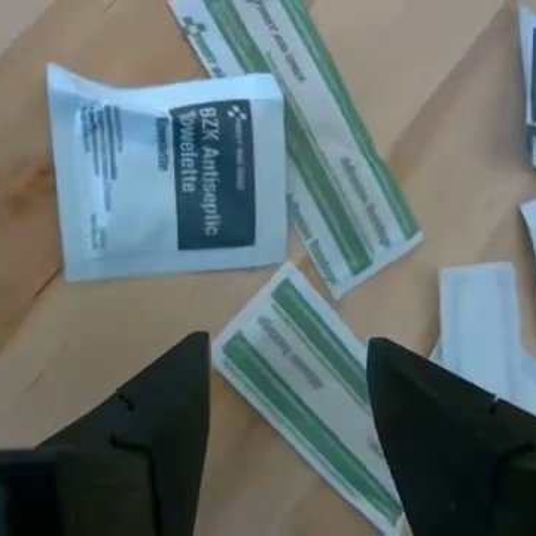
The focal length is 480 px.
Which way should the wrist shift in the image, right or left, to go from hovering above the square towelette packet @ [167, 170] to hovering above the green-striped strip?
right
If we want the square towelette packet @ [167, 170] and the green-striped strip less likely to touch, which way should the green-striped strip be nudged sideways in the picture, right or left?
right
